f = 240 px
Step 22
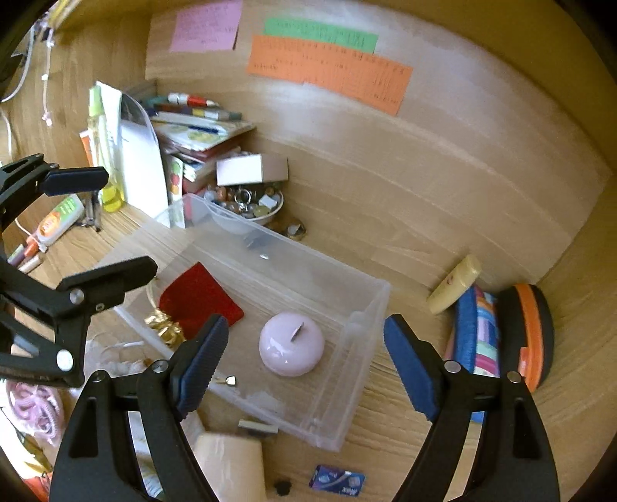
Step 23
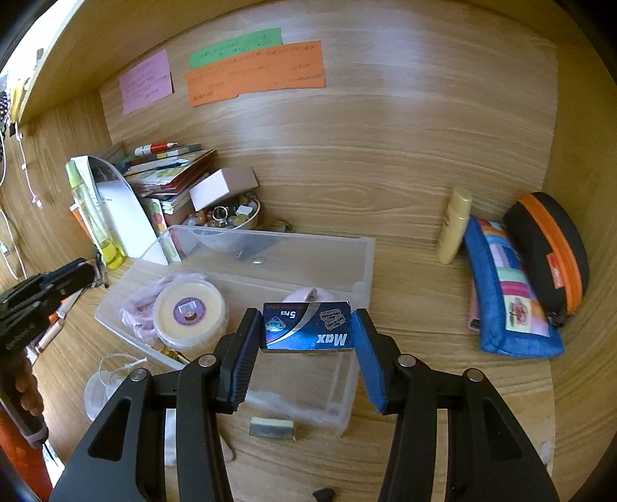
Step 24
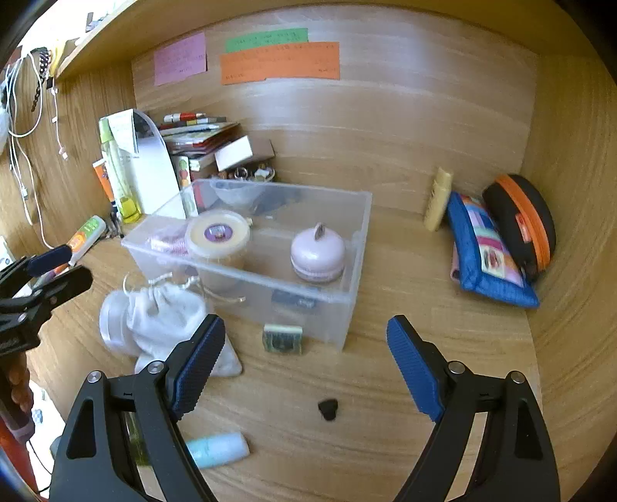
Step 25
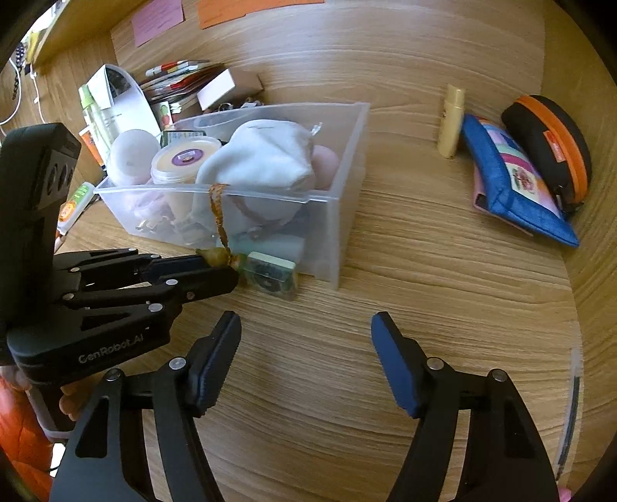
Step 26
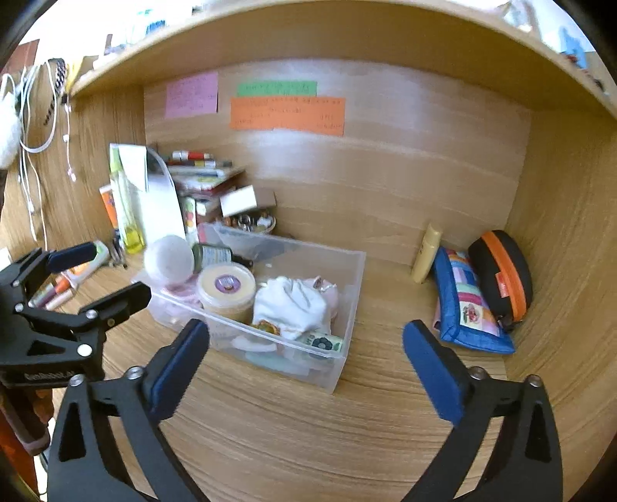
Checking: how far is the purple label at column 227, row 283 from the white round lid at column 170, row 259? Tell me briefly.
Roughly 0.084 m in a straight line.

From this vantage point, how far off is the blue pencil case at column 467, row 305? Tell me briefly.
About 0.245 m from the camera.

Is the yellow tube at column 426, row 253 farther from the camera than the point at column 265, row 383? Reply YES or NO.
YES

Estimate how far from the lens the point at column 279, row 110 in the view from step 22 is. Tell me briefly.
Approximately 0.274 m.

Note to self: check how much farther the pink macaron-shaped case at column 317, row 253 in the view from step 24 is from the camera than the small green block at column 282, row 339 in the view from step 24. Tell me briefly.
Something like 0.048 m.

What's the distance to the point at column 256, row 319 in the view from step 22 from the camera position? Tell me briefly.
0.255 m.

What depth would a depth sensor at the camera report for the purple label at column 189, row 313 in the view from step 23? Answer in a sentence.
Its depth is about 0.178 m.

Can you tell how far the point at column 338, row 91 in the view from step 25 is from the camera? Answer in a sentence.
I'd estimate 0.283 m.

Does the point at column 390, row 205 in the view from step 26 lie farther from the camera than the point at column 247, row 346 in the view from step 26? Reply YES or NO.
YES

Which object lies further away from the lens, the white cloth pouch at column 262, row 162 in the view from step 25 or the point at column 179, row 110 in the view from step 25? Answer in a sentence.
The point at column 179, row 110 in the view from step 25 is further.

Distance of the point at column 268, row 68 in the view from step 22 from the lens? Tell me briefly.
0.237 m from the camera.

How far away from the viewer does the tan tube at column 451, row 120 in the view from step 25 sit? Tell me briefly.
0.217 m, roughly.

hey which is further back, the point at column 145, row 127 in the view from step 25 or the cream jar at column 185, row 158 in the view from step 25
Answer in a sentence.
I think the point at column 145, row 127 in the view from step 25.

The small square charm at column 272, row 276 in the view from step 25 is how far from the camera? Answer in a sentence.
It's about 0.149 m away.

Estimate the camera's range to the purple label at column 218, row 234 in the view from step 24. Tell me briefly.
Looks like 0.225 m.

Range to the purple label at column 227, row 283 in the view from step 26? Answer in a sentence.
That's 0.253 m.

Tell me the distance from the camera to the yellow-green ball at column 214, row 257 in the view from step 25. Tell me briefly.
Looks like 0.154 m.

